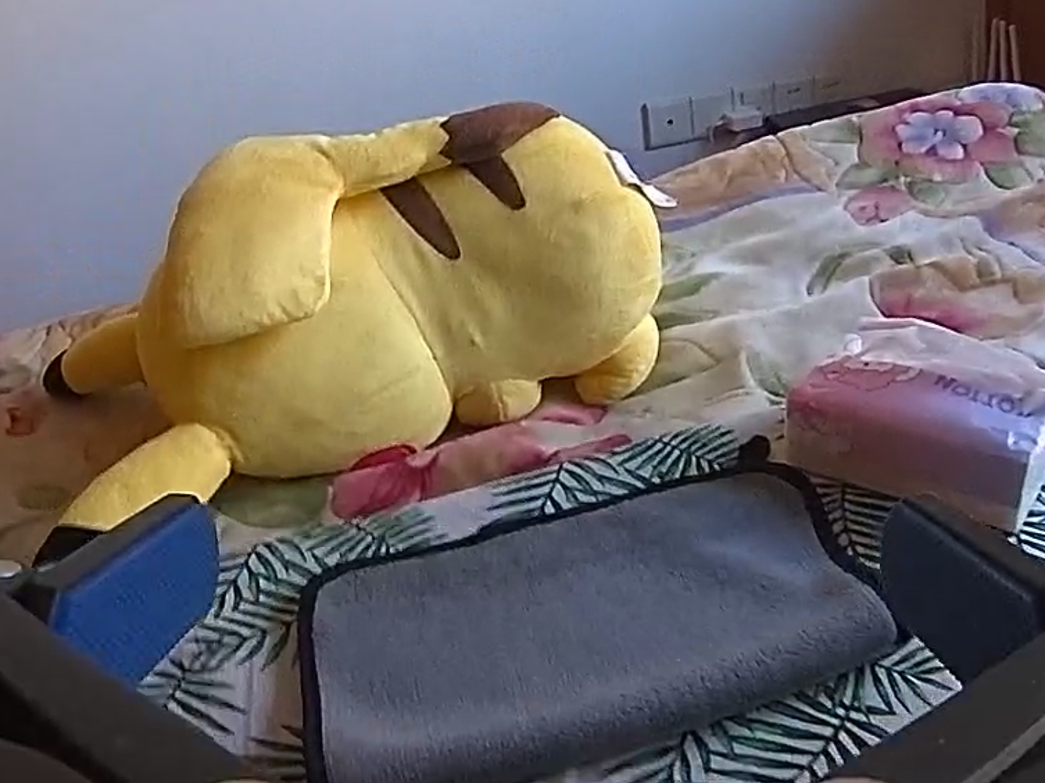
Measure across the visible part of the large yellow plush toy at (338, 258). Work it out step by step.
Actual size ≈ 22.4 cm
Edge pixels: (313, 134), (378, 454)
Apparent size = sqrt((378 - 313)^2 + (454 - 134)^2) = 327 px
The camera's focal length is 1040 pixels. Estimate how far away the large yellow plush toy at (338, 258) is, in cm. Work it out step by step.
Depth = focal length * actual size / apparent size = 1040 * 22.4 / 327 = 71.2 cm
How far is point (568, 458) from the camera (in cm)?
68.6
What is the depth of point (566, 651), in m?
0.487
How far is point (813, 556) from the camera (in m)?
0.529
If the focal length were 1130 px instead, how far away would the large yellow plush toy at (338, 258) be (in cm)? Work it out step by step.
Depth = focal length * actual size / apparent size = 1130 * 22.4 / 327 = 77.4 cm
